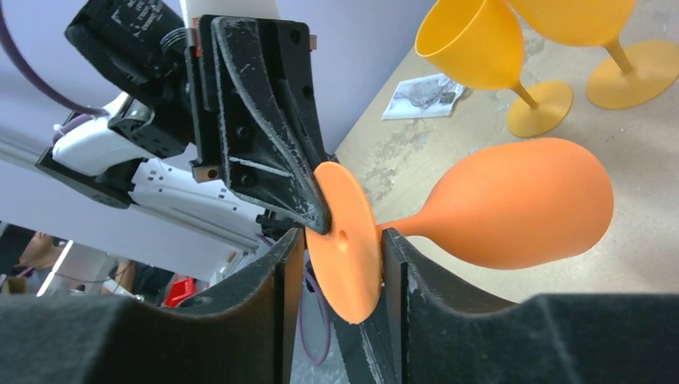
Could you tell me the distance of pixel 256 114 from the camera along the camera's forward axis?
180 millimetres

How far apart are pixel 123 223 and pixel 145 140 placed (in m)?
0.740

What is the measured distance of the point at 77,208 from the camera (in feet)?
2.837

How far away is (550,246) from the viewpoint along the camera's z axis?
0.178 m

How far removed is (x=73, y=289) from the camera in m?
1.072

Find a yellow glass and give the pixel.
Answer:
(480,47)

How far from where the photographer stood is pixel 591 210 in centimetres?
17.2

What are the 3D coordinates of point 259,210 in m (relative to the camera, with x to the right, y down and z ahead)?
(-0.126, 0.019, 0.507)

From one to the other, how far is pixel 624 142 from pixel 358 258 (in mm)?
303

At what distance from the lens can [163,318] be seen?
41mm

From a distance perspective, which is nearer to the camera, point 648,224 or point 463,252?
point 463,252

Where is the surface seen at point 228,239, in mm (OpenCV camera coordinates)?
(-293, 104, 866)

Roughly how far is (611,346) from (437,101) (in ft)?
1.834

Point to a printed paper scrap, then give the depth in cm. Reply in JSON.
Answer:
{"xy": [419, 94], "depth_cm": 59.8}

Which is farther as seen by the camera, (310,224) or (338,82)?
(338,82)

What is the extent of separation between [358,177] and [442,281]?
1.880 ft

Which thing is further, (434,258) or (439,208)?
(434,258)

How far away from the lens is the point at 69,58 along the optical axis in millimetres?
626

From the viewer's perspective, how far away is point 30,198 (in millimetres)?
818
